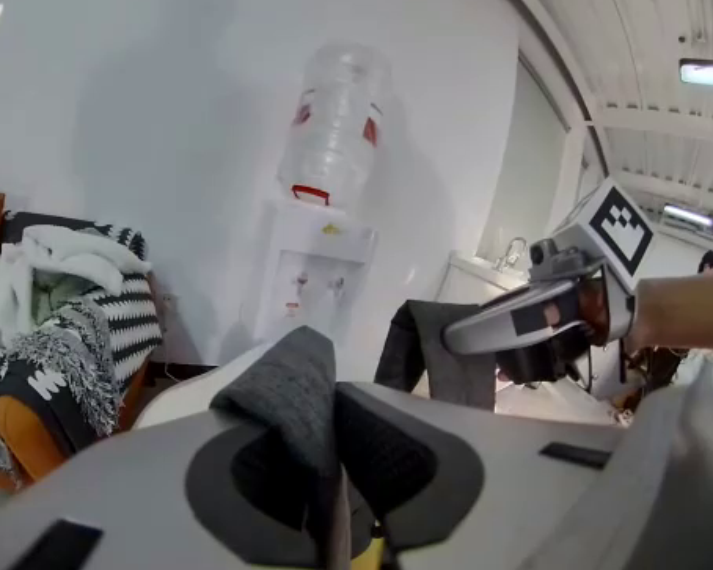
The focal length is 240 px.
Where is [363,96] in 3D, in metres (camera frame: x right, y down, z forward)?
(0.035, -0.474, 0.503)

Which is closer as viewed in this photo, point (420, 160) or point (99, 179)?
point (99, 179)

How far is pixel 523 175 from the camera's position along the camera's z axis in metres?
1.515

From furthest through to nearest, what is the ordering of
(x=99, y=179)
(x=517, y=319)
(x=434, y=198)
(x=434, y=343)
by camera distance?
(x=434, y=198) → (x=99, y=179) → (x=434, y=343) → (x=517, y=319)

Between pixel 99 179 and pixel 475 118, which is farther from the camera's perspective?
pixel 475 118

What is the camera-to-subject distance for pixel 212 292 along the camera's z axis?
0.747m

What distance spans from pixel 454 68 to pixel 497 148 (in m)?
0.516

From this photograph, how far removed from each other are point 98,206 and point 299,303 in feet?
2.377

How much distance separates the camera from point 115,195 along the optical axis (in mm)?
471

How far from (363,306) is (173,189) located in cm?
89.5

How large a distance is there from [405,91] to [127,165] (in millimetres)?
1055

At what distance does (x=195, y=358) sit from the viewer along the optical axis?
2.633ft

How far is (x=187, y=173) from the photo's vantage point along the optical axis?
1.862 feet

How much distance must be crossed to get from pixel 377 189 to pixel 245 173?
1.661 feet

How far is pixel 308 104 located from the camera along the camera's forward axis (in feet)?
1.622

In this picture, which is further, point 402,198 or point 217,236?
point 402,198

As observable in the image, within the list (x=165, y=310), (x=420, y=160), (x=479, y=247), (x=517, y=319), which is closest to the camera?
(x=517, y=319)

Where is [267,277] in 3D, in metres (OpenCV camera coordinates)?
(-0.206, -0.017, 0.528)

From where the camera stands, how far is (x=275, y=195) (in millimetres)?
731

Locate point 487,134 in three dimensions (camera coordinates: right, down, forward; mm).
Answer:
(743, -794, 1101)

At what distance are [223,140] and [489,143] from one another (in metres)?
1.313

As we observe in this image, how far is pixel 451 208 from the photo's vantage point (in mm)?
1147

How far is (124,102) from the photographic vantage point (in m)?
0.379
